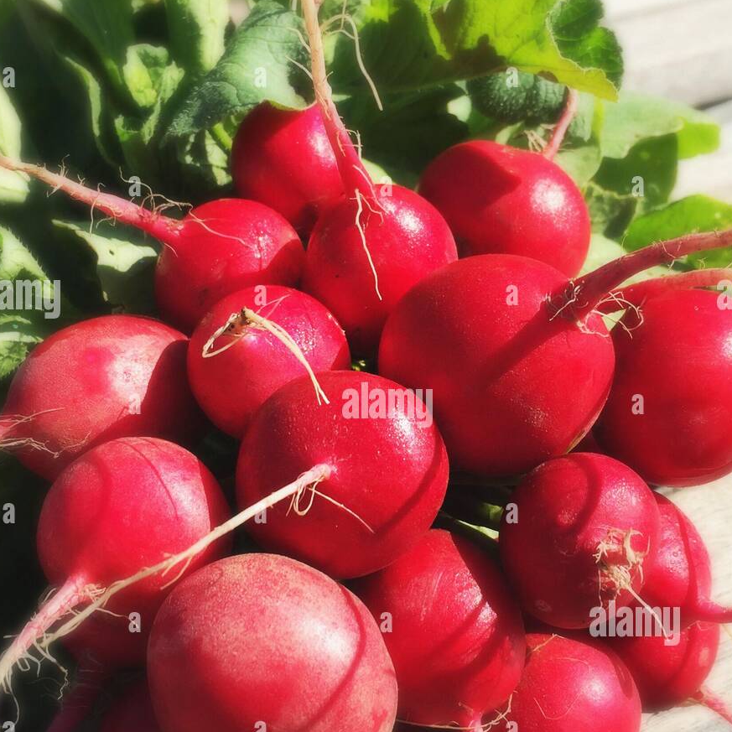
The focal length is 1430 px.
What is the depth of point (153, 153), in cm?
27.2
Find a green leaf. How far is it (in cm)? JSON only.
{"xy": [486, 28], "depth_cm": 25.3}
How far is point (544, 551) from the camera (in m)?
0.22
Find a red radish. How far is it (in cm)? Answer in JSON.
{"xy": [546, 339], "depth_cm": 21.6}
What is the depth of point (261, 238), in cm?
24.2
